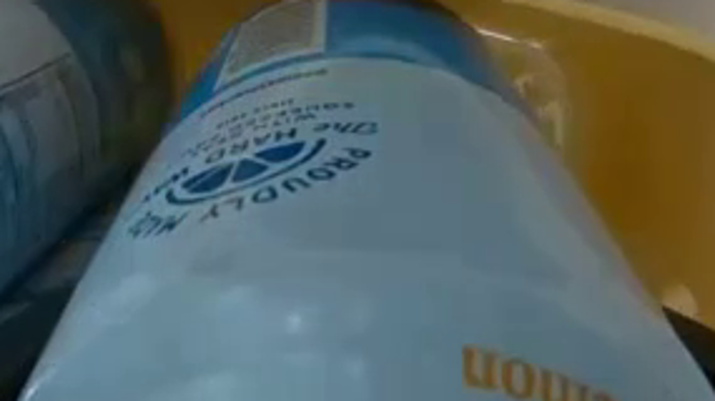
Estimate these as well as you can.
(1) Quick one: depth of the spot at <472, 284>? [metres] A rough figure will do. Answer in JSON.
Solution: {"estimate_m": 0.06}
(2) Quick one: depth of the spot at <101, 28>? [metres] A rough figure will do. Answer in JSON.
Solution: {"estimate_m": 0.17}
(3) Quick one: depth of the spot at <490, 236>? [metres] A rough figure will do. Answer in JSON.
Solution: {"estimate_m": 0.07}
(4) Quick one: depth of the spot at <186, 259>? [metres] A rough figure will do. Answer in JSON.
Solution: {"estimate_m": 0.07}
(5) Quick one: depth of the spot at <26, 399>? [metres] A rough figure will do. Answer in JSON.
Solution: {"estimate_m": 0.07}
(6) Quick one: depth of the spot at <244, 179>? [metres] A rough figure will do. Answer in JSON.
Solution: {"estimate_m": 0.08}
